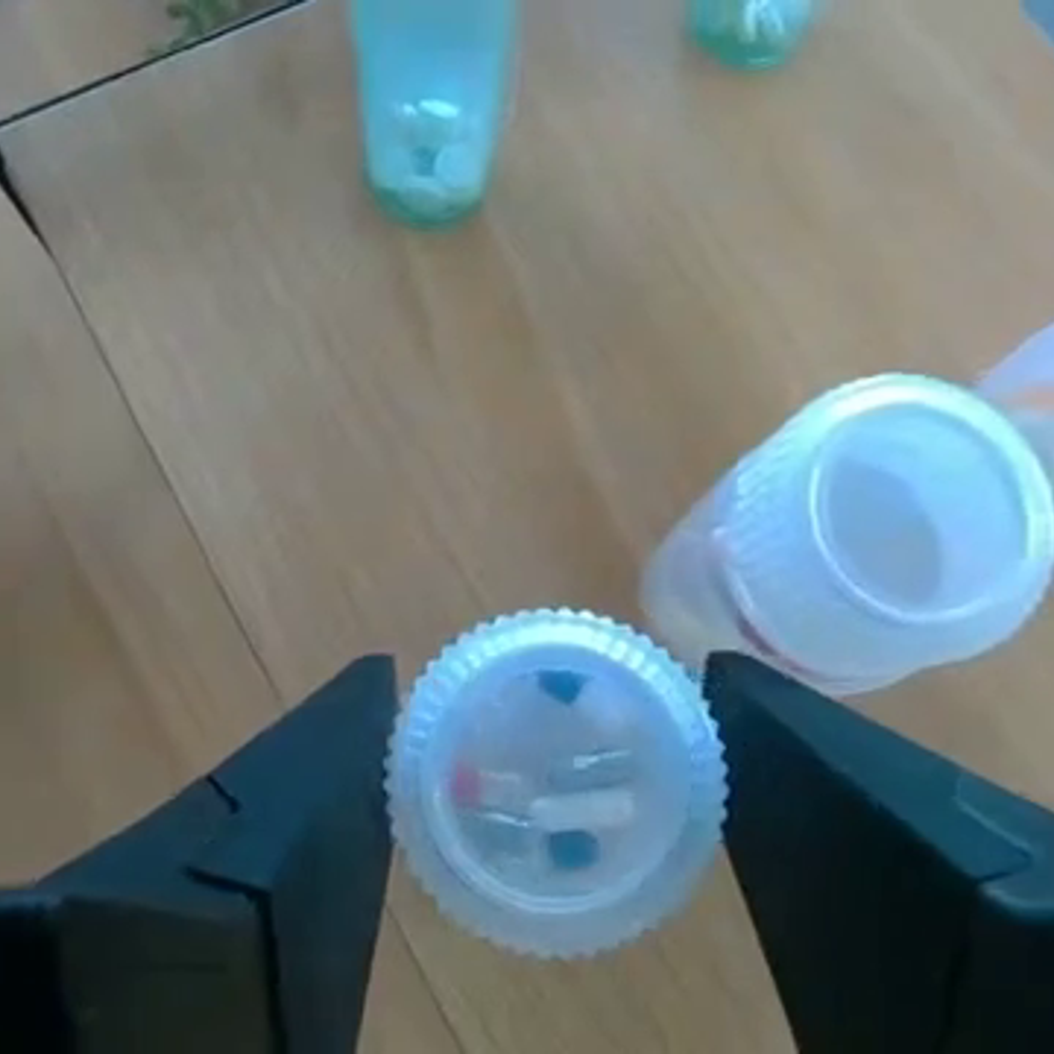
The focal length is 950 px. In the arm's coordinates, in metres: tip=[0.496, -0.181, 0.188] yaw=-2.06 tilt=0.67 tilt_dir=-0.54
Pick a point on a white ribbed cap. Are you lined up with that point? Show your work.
White ribbed cap: pixel (551, 783)
Going straight down, the gripper lands at: (569, 688)
Offset right in the image ~ -0.004 m
Offset up in the image ~ -0.011 m
Image right, in the arm's axes = (cos(yaw), sin(yaw)) = (cos(-2.06), sin(-2.06)) = (-0.470, -0.883)
Image up, in the arm's axes = (-sin(yaw), cos(yaw)) = (0.883, -0.470)
Move = offset right * image right + offset up * image up = -0.004 * (-0.470, -0.883) + (-0.011) * (0.883, -0.470) = (-0.008, 0.009) m
Goal = tip + move = (0.496, -0.181) + (-0.008, 0.009) = (0.488, -0.172) m
Length of the move = sqrt((-0.008)**2 + 0.009**2) = 0.012 m
Lined up (within 0.02 m)? 0.012 < 0.02, so yes
